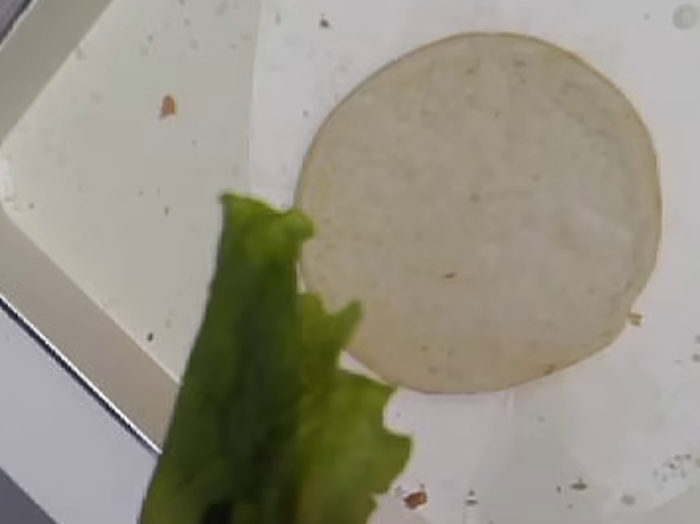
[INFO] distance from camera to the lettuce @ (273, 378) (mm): 103
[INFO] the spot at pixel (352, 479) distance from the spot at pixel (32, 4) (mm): 201
